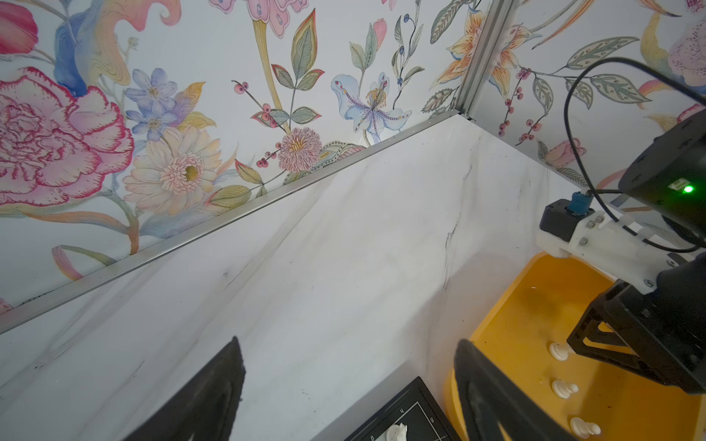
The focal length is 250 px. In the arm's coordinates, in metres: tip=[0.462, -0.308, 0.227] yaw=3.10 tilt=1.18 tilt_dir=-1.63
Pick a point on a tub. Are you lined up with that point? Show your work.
Tub: pixel (535, 305)
Spot straight below the gripper: (341, 411)
Gap right in the picture ≈ 0.258 m
Gap up in the picture ≈ 0.103 m
Picture right, in the arm's axes = (cos(yaw), sin(yaw)) = (cos(3.10), sin(3.10)) = (-0.999, 0.042)
Picture up, in the arm's axes = (-sin(yaw), cos(yaw)) = (-0.042, -0.999)
Move = gap right × picture right + gap up × picture up = 0.258 × (-0.999, 0.042) + 0.103 × (-0.042, -0.999) = (-0.262, -0.092) m
Goal = tip + move = (0.462, -0.308) + (-0.262, -0.092) = (0.200, -0.400) m
Distance to move = √((-0.262)² + (-0.092)²) = 0.278 m
Lined up (within 0.02 m)? 0.278 ≥ 0.02, so no
